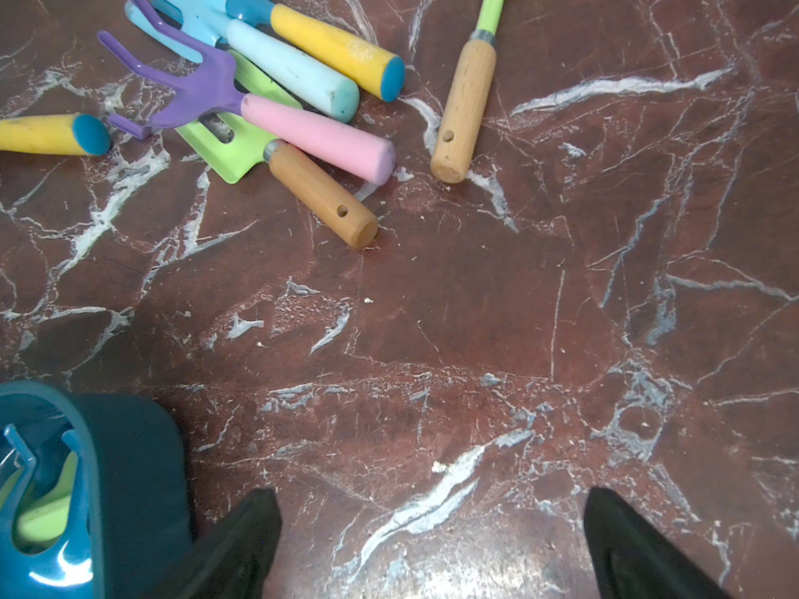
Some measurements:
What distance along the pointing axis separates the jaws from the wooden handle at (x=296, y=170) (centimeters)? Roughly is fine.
17 centimeters more.
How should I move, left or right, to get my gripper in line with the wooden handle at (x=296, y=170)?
Left for the wooden handle at (x=296, y=170).
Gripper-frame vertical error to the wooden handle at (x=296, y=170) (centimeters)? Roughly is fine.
Go 6 centimeters up.
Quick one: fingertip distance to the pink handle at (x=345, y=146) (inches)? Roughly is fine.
roughly 8 inches
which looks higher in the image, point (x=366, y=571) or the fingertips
In the image, the fingertips appear higher than point (x=366, y=571).
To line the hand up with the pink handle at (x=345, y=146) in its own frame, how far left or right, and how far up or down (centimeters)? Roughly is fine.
The gripper should go 5 centimeters left and 7 centimeters up.
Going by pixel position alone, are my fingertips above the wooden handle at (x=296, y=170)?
No.
